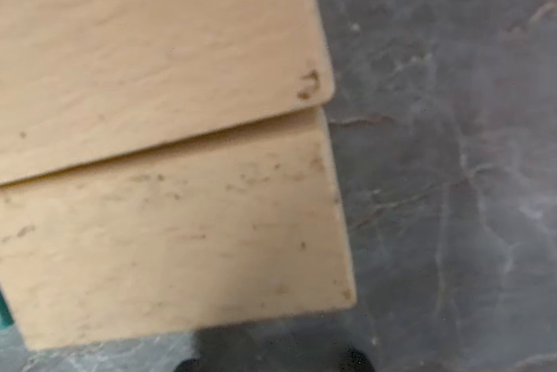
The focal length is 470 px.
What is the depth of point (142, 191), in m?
0.071
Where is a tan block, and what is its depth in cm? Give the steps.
Location: (196, 235)
Opposite edges: (142, 152), (176, 331)
Apparent size = √((176 - 142)² + (331 - 152)²) = 182 px
Physical size ≈ 3.0 cm
Distance = focal length × physical size / apparent size = 470 × 3.0 / 182 = 7.7 cm
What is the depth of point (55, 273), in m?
0.077
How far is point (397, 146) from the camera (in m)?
0.080
